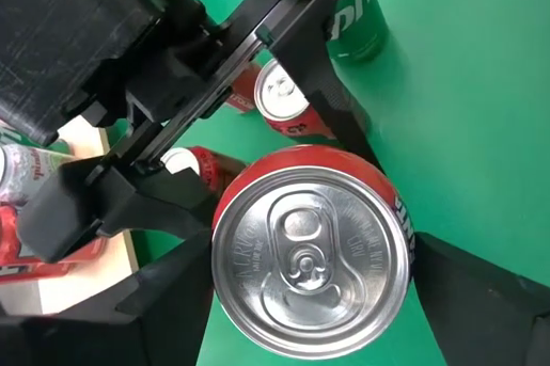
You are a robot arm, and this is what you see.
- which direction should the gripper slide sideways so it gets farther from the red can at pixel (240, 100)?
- Right.
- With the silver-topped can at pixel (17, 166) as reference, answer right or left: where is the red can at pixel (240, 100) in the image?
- Right.
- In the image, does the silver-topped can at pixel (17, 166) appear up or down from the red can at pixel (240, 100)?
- Down.
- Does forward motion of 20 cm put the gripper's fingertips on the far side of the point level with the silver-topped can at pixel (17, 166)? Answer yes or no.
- No.
